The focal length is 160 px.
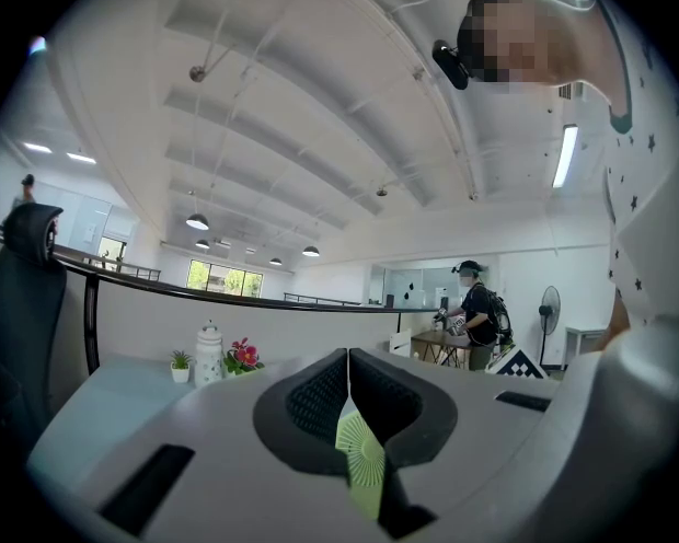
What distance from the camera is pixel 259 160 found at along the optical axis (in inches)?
113.82

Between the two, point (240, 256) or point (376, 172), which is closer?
point (376, 172)

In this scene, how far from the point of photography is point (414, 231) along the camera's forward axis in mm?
3969

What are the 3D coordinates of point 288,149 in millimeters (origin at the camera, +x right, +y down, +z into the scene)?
(-996, -2344, 2668)

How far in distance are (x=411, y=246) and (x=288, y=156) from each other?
349.1 centimetres

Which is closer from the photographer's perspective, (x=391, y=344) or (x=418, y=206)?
(x=391, y=344)

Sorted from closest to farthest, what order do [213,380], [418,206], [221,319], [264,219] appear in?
[213,380]
[221,319]
[418,206]
[264,219]

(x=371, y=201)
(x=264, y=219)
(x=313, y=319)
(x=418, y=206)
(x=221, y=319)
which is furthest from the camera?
(x=264, y=219)

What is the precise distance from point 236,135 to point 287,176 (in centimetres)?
146.7

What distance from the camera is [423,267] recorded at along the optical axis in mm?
4883

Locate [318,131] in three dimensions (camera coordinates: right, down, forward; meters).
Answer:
(-0.375, -2.336, 2.251)

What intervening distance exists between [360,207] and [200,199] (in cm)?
445.9

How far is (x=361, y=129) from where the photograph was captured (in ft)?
6.701

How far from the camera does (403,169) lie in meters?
2.809

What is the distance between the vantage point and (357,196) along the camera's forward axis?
370.7cm

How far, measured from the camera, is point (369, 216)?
186.35 inches

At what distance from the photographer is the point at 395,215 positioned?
4356mm

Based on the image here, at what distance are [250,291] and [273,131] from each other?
4.532 m

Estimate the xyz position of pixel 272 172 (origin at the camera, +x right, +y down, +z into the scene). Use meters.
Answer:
(-1.553, -2.257, 3.287)

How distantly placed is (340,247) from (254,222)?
3.000 meters

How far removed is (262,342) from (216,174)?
413.6 centimetres

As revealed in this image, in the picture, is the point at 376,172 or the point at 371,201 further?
the point at 371,201

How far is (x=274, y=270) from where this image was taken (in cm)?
536.9
